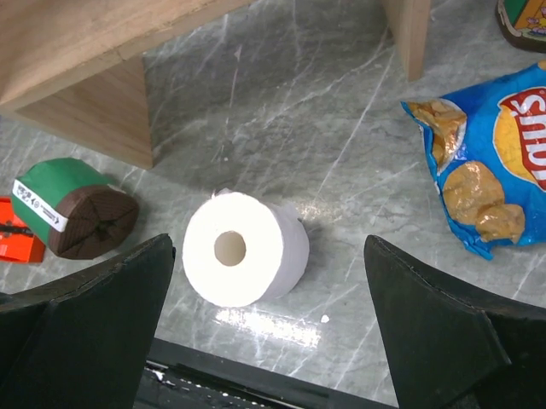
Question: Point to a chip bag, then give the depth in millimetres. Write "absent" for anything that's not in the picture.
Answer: (487, 162), 316 mm

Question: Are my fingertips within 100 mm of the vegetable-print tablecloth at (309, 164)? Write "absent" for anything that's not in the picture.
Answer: absent

